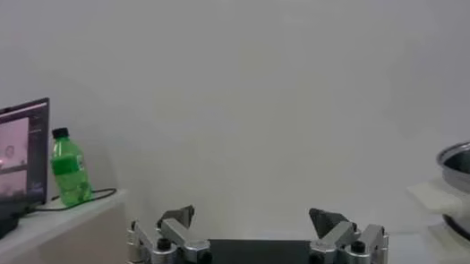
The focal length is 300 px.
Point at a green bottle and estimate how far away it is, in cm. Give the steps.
Location: (69, 167)
Edges: (52, 170), (83, 162)
Size in the image = sqrt((83 - 52)**2 + (170 - 162)**2) = 32 px
Physical size ~ 6.4 cm
Distance from the camera = focal length * physical size / size in the image = 300 * 6.4 / 32 = 60.0 cm
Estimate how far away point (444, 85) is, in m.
0.572
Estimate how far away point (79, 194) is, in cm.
62.3
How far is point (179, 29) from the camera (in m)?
0.719
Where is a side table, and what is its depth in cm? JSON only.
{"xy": [33, 229], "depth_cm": 50.3}
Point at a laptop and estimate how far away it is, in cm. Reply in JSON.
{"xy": [0, 167], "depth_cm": 74.0}
